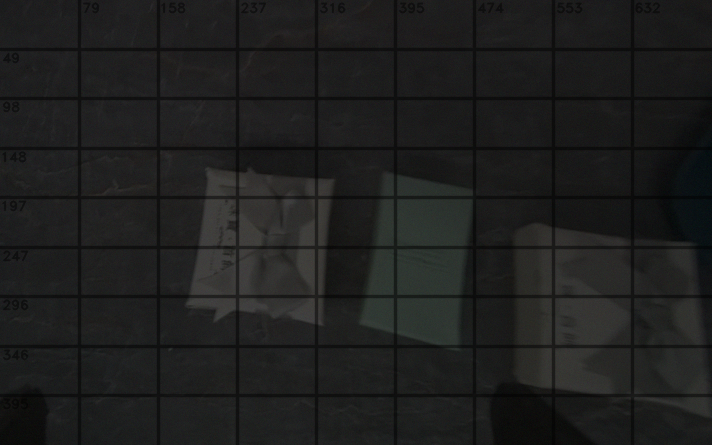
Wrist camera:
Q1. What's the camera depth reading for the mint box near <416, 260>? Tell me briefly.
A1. Depth: 26.2 cm.

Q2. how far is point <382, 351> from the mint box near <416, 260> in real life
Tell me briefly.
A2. 5.6 cm

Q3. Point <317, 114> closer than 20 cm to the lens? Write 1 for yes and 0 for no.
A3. 0

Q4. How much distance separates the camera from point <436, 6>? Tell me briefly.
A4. Roughly 32.1 cm.

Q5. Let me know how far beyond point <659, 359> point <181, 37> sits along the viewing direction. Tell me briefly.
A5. Roughly 5.6 cm.

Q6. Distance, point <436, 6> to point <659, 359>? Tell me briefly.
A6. approx 22.4 cm

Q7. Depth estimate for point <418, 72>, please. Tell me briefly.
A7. Close to 31.2 cm.

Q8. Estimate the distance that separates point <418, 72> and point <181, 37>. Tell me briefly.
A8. Straight line: 17.1 cm.

